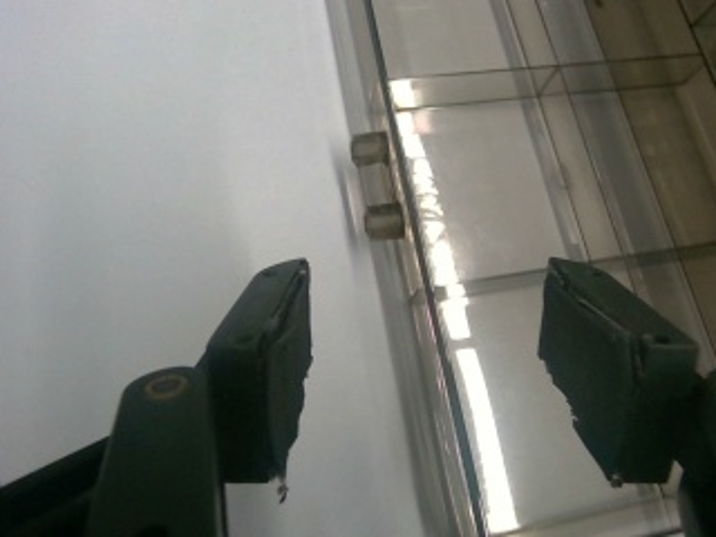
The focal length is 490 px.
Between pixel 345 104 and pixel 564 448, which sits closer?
pixel 564 448

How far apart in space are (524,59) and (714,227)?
97mm

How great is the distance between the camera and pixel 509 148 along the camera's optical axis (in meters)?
0.18

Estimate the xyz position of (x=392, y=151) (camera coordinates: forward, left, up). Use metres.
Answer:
(0.155, -0.011, 0.037)

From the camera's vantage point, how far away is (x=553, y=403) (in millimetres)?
153

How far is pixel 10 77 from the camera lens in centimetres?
16.7

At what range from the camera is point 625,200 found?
17.6 centimetres

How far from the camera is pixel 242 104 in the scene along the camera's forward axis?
17.2cm

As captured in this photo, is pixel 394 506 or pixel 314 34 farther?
pixel 314 34

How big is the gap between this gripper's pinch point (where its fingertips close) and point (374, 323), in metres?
0.05

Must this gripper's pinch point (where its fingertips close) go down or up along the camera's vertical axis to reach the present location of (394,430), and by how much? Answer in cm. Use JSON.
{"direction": "down", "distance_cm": 4.3}

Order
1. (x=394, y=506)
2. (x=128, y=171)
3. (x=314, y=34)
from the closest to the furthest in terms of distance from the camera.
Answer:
(x=394, y=506) < (x=128, y=171) < (x=314, y=34)

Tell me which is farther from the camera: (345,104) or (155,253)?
(345,104)

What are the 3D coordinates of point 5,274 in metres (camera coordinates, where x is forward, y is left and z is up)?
(0.149, 0.104, -0.002)

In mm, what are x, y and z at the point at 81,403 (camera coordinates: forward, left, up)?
(141, 78, -38)

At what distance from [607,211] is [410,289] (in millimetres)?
81

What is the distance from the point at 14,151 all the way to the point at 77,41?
45mm

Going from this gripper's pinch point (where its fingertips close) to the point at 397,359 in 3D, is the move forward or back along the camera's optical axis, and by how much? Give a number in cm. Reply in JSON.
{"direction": "forward", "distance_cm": 4.1}

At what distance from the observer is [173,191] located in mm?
161

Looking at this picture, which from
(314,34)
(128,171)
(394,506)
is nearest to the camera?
(394,506)

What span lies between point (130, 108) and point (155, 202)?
0.04 m

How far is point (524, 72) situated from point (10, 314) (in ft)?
0.63

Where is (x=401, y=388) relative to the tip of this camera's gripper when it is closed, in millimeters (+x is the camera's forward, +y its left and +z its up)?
(39, 2, -31)

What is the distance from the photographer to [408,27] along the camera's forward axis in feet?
0.61

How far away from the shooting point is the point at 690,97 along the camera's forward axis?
0.627 feet

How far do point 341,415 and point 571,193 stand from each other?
114mm

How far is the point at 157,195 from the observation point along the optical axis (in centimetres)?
16.0
